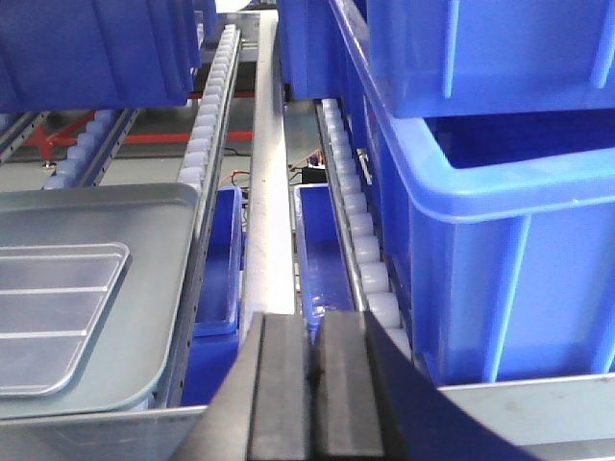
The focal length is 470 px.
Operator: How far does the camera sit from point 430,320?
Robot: around 29.2 centimetres
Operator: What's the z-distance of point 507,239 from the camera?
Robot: around 22.3 centimetres
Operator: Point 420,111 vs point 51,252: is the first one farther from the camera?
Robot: nope
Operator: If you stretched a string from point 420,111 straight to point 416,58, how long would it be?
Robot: around 2.9 centimetres
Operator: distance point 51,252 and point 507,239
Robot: around 36.9 centimetres
